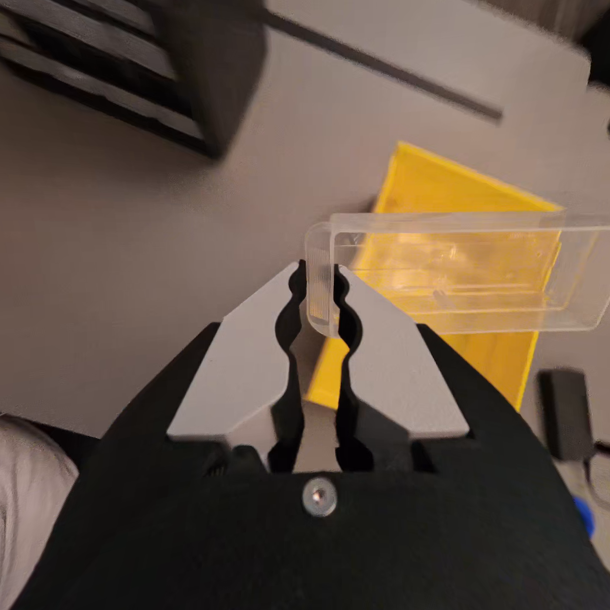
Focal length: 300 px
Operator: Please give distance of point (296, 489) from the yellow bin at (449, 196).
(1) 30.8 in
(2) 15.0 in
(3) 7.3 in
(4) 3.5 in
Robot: 2
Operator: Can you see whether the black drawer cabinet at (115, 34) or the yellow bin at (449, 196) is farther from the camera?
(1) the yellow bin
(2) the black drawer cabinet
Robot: 1
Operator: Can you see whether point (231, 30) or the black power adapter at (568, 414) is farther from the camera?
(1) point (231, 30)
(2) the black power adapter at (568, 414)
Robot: 2
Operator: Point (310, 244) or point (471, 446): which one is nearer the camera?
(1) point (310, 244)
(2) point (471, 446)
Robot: 2
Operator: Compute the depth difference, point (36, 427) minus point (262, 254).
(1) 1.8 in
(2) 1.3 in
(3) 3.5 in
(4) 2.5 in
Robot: 3
